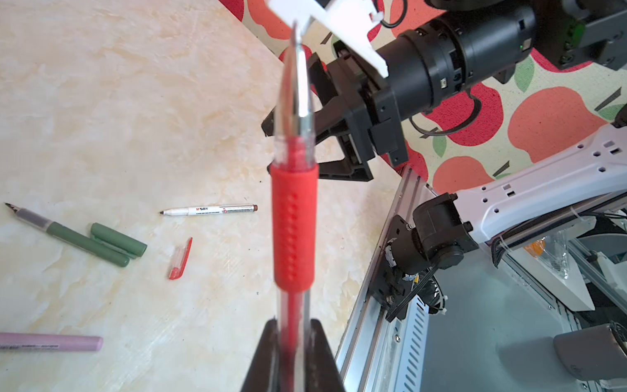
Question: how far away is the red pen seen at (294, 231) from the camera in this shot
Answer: Roughly 63mm.

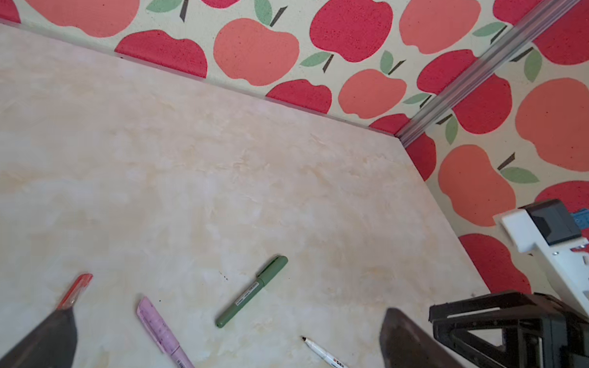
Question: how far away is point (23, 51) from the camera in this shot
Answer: Roughly 397mm.

